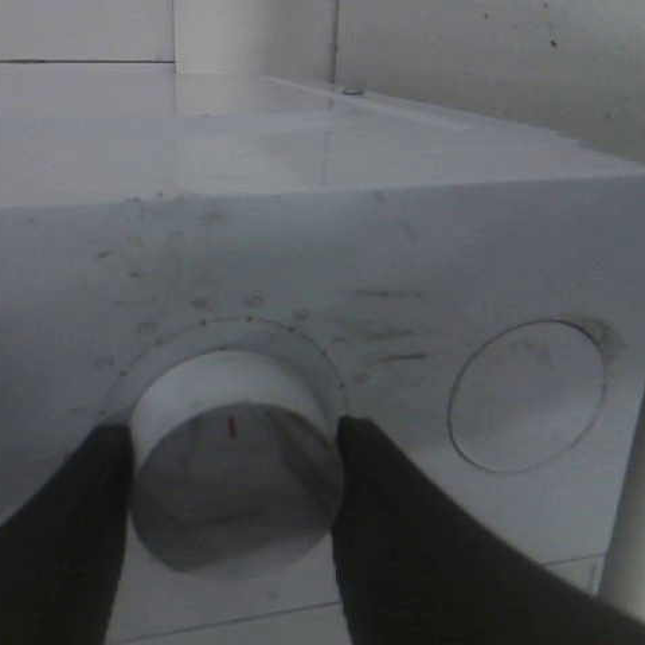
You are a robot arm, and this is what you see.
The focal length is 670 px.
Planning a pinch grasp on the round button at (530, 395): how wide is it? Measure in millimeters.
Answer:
My estimate is 35 millimeters.
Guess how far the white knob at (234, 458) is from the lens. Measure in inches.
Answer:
Close to 4.2 inches.
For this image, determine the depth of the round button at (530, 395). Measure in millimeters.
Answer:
About 138 millimeters from the camera.
